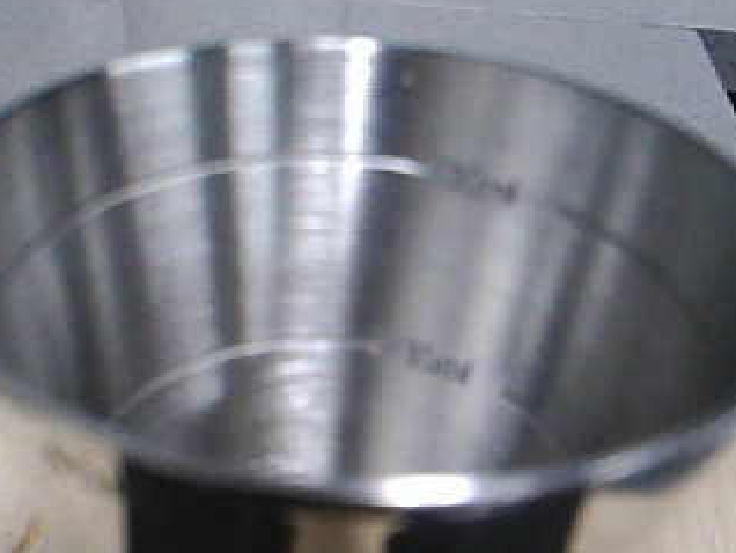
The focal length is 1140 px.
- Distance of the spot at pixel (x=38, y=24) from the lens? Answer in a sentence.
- In camera coordinates, the spot at pixel (x=38, y=24) has a depth of 667 mm.
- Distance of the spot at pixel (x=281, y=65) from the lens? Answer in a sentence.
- In camera coordinates, the spot at pixel (x=281, y=65) has a depth of 83 mm.
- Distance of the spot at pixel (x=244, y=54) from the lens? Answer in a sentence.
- In camera coordinates, the spot at pixel (x=244, y=54) has a depth of 82 mm.
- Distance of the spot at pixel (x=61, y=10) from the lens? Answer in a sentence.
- In camera coordinates, the spot at pixel (x=61, y=10) has a depth of 693 mm.
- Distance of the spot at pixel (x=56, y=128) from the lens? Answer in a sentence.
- In camera coordinates, the spot at pixel (x=56, y=128) has a depth of 74 mm.
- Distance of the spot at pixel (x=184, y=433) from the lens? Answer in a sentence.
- In camera coordinates, the spot at pixel (x=184, y=433) has a depth of 86 mm.
